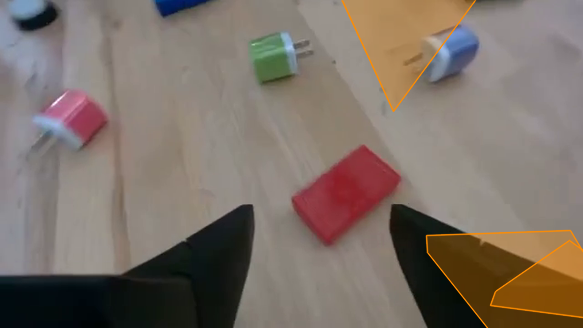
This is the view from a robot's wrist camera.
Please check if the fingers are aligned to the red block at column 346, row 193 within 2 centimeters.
No.

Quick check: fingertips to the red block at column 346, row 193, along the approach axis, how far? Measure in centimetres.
6.6

